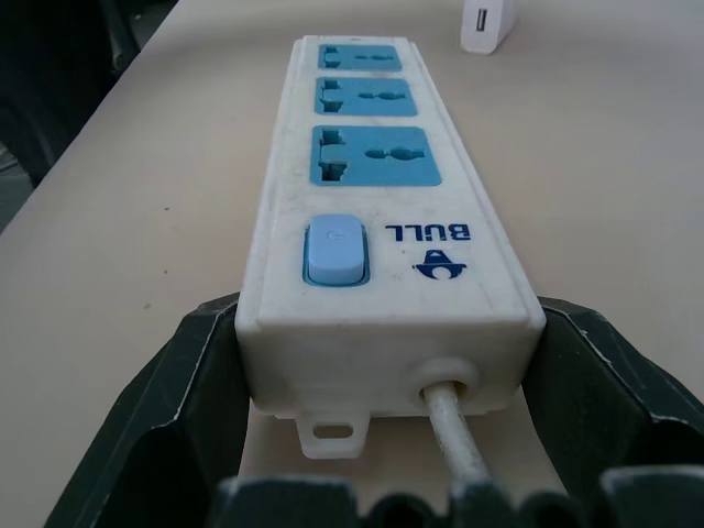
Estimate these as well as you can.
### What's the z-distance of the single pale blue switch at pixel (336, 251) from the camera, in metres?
0.08 metres

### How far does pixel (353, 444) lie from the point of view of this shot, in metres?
0.09 metres

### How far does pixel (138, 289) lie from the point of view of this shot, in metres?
0.13 metres

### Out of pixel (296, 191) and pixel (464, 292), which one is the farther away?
pixel (296, 191)

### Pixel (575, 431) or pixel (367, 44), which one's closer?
pixel (575, 431)

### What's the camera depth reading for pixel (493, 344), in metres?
0.08 metres

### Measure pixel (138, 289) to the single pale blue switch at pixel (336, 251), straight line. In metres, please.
0.08 metres

